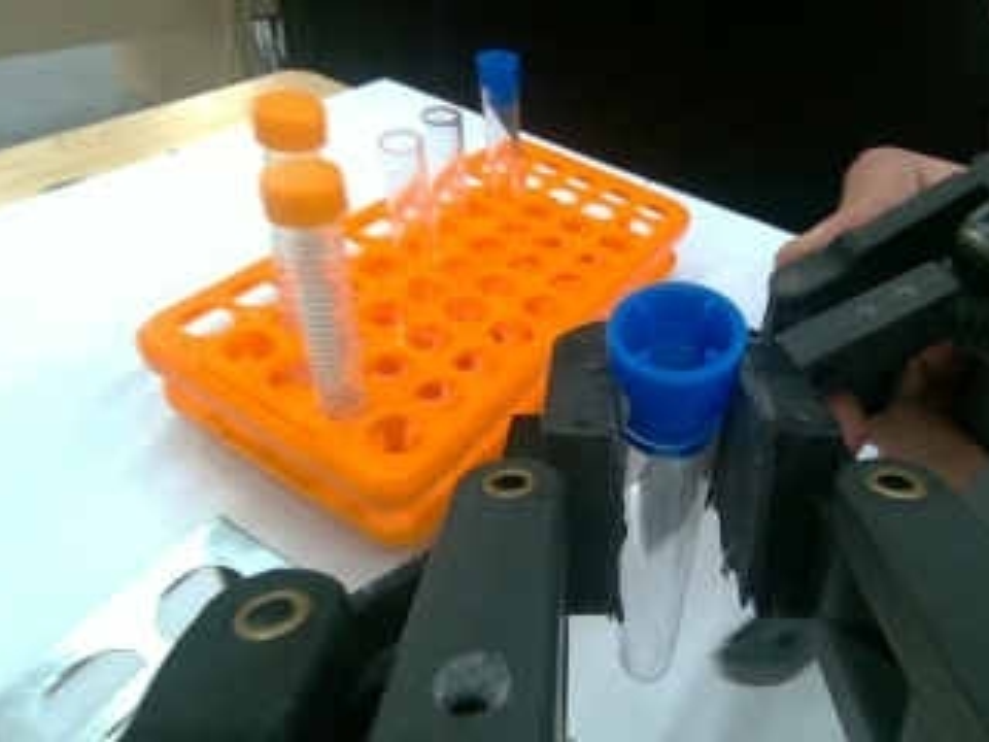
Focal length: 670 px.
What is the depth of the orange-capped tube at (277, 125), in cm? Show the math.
Actual size ≈ 2.1 cm
Edge pixels: (251, 125), (326, 125)
Apparent size = 326 - 251 = 75 px
Distance from the camera = focal length · actual size / apparent size = 670 · 2.1 / 75 = 18.8 cm
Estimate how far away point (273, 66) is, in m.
1.609
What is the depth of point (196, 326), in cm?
26.2
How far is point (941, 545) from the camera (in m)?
0.061
